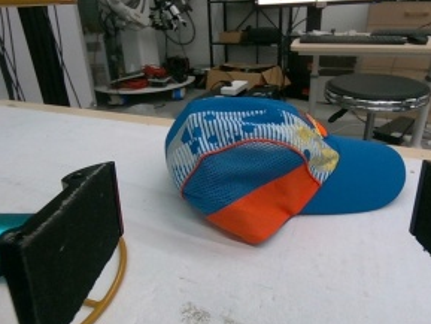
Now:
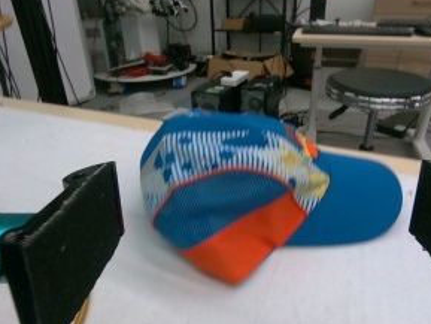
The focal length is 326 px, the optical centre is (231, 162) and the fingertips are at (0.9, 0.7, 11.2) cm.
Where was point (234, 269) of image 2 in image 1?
[257, 230]
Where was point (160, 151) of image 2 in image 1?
[187, 127]
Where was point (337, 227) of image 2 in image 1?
[348, 197]
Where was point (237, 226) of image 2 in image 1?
[259, 192]
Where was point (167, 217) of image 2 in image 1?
[196, 184]
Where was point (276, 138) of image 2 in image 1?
[291, 116]
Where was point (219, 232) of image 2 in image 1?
[243, 197]
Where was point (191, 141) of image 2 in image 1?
[215, 117]
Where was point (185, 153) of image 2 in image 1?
[211, 127]
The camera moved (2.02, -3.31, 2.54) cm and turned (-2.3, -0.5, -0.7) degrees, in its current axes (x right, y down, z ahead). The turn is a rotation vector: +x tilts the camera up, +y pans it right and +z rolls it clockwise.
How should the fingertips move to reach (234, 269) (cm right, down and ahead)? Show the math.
Same point in image 1: (257, 230)
Lens distortion: small
Without the rotation = (257, 230) rotated by (2.3, 0.5, 0.7) degrees = (259, 217)
Shift in y = 217 − 269 = -52 px
Pixels from centre = 217 − 162 = 55 px
Depth = (focal length × move down − pixels from centre × move ahead) / shift = (326 × (-3.31) − 55 × 2.54) / (-52) = (-1079.06 − 139.7) / (-52) = -1218.76 / (-52) = 23.4 cm
Right of the camera = (x − centre x) × depth / focal length = (234 − 231) × 23.4 / 326 = 0.2 cm
Down from the camera = (y − centre y) × depth / focal length = (269 − 162) × 23.4 / 326 = 7.7 cm
From the fingertips = (right, down, depth) − fingertips = (0.2, 7.7, 23.4) − (0.9, 0.7, 11.2) = (-0.7, 7.0, 12.2) cm
Between the fingers? no
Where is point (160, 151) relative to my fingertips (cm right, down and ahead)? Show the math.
Same point in image 1: (187, 127)
Lens distortion: small
Without the rotation = (187, 127) rotated by (2.3, 0.5, 0.7) degrees = (190, 113)
Shift in y = 113 − 151 = -38 px
Pixels from centre = 113 − 162 = -49 px
Depth = (focal length × move down − pixels from centre × move ahead) / shift = (326 × (-3.31) − (-49) × 2.54) / (-38) = (-1079.06 − (-124.46)) / (-38) = -954.6 / (-38) = 25.1 cm
Right of the camera = (x − centre x) × depth / focal length = (160 − 231) × 25.1 / 326 = -5.5 cm
Down from the camera = (y − centre y) × depth / focal length = (151 − 162) × 25.1 / 326 = -0.8 cm
From the fingertips = (right, down, depth) − fingertips = (-5.5, -0.8, 25.1) − (0.9, 0.7, 11.2) = (-6.4, -1.5, 13.9) cm
Between the fingers? no
